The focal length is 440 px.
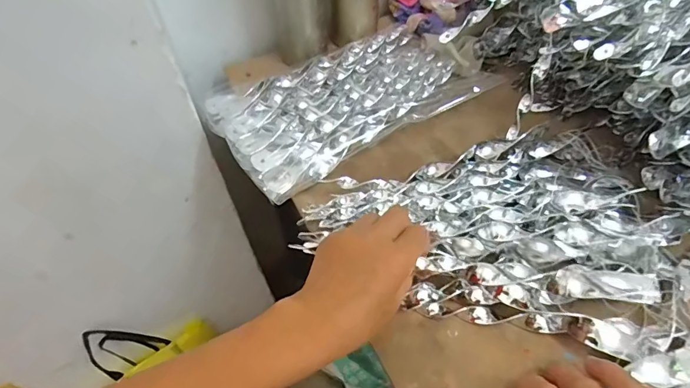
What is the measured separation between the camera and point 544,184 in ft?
1.354

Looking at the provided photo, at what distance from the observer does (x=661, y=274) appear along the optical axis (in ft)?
1.228

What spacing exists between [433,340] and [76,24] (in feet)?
1.366

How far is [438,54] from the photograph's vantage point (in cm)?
59.1

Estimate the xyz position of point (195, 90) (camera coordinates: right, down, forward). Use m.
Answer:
(-0.220, -0.153, 0.645)

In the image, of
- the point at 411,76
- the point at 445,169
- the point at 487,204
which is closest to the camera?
the point at 487,204

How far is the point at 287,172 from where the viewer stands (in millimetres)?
448

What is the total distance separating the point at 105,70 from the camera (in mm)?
433

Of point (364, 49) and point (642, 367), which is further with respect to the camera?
point (364, 49)

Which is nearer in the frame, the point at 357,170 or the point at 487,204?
the point at 487,204

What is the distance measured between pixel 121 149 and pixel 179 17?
20.4 cm

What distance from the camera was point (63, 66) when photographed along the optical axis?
0.410 metres

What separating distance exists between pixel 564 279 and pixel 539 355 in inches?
2.75

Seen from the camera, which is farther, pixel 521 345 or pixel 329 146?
pixel 329 146

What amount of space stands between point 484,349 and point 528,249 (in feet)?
0.303

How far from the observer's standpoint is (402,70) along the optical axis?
54.9cm

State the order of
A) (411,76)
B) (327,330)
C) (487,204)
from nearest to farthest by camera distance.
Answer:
(327,330) < (487,204) < (411,76)

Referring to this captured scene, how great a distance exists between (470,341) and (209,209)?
0.420m

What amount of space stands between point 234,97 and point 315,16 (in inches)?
5.81

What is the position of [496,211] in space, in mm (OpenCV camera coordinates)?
(136, 16, 394)

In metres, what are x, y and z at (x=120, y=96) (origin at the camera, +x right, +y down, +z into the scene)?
(-0.236, -0.103, 0.460)

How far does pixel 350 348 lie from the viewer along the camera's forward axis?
1.014ft

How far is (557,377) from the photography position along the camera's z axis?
325 millimetres
